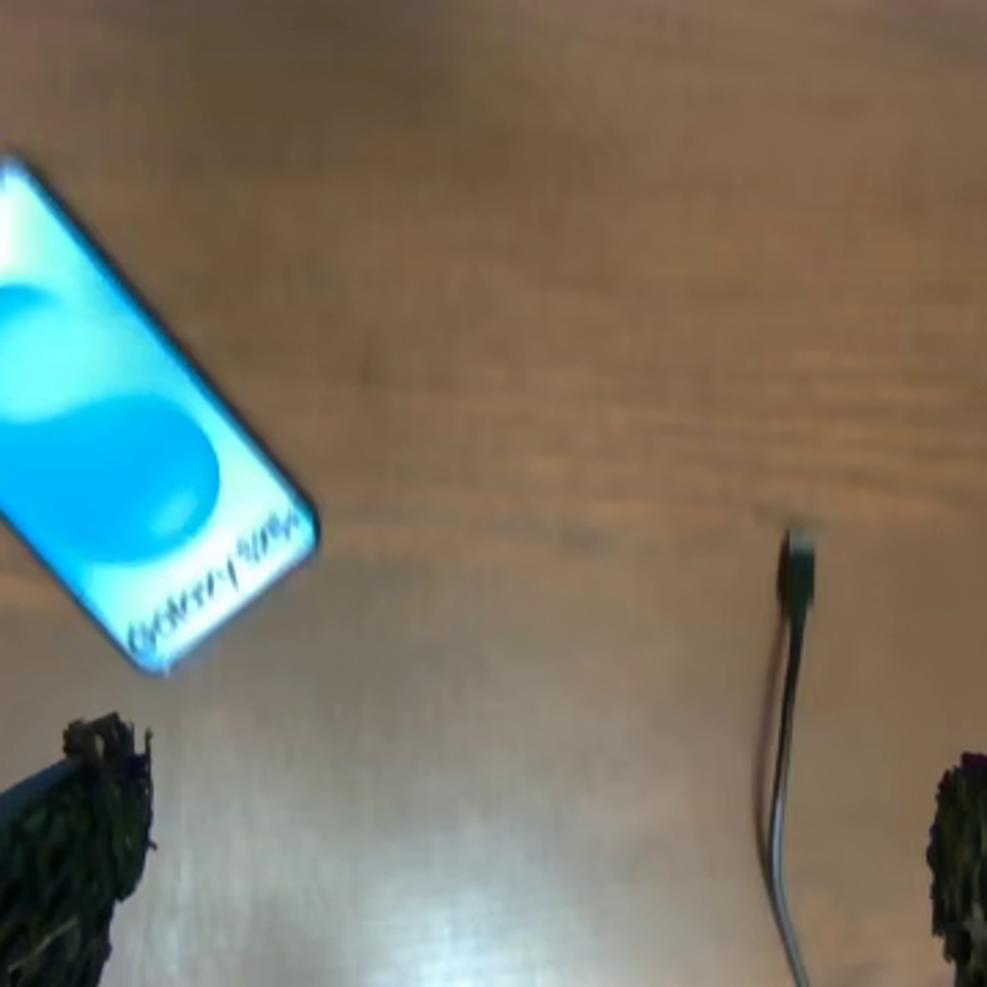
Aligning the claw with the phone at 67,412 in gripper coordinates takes 15.2 centimetres to the left and 3.0 centimetres down.
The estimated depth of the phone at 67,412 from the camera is 28.7 centimetres.
